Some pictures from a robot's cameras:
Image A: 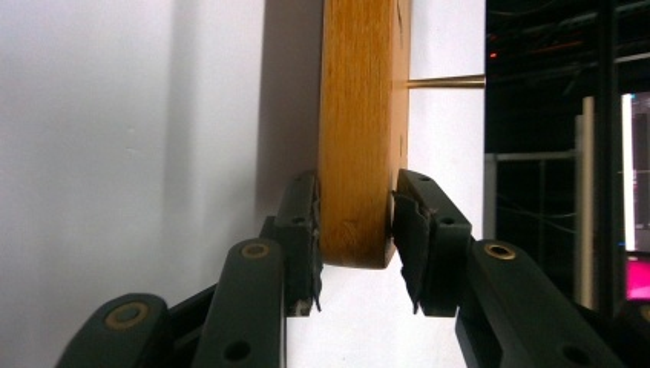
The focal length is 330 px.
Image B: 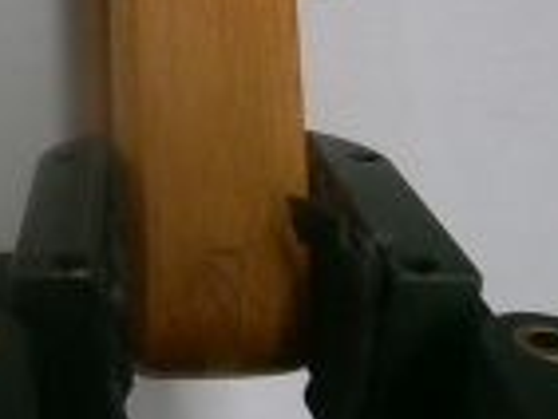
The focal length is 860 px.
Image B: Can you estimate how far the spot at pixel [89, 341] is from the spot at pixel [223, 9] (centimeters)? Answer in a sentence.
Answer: The real-world distance between the spot at pixel [223, 9] and the spot at pixel [89, 341] is approximately 4 cm.
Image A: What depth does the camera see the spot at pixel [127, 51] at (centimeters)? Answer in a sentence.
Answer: Along the camera's viewing axis, the spot at pixel [127, 51] is 10 cm out.
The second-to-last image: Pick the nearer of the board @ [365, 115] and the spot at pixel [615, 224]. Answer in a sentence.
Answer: Between the board @ [365, 115] and the spot at pixel [615, 224], the one closer to the camera is the board @ [365, 115].
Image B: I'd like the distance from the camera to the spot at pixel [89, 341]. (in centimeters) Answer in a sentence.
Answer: The range from the camera to the spot at pixel [89, 341] is 7 cm.
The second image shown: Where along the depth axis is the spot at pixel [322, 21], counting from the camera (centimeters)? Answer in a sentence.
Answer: The estimated depth of the spot at pixel [322, 21] from the camera is 26 cm.
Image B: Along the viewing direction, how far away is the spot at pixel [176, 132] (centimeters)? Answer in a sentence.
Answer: From where the picture was taken, the spot at pixel [176, 132] is about 9 cm away.
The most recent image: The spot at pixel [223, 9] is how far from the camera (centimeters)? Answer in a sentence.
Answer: Relative to the camera, the spot at pixel [223, 9] sits at a depth of 10 cm.
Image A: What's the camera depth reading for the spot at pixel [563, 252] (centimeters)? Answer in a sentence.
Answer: The spot at pixel [563, 252] is at a depth of 159 cm.
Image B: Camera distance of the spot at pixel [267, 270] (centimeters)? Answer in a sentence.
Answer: Seen from the camera, the spot at pixel [267, 270] lies at a depth of 9 cm.
